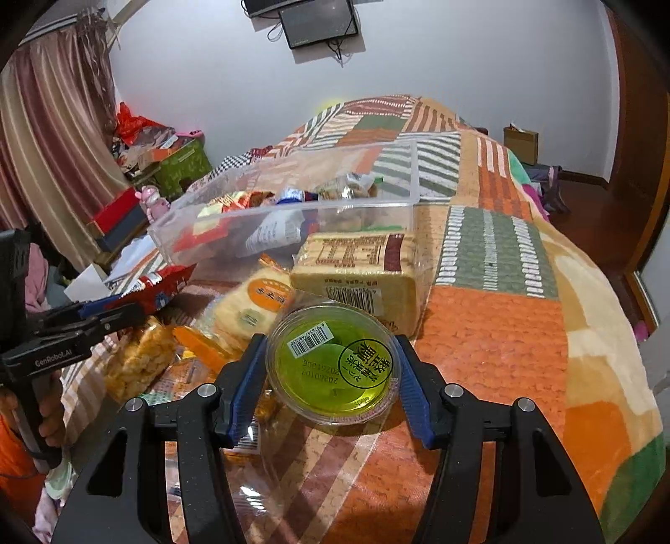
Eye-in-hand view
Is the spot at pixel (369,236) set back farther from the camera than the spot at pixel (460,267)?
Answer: Nope.
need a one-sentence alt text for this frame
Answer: A black gripper with blue pads reaches around a round green container on a patchwork-covered surface scattered with packaged food.
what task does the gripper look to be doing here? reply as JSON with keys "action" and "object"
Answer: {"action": "grasping", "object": "round clear container with green contents"}
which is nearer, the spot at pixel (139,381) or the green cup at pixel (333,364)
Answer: The green cup at pixel (333,364).
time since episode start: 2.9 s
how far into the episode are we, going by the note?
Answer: 2.9 s in
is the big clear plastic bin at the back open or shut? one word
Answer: Open
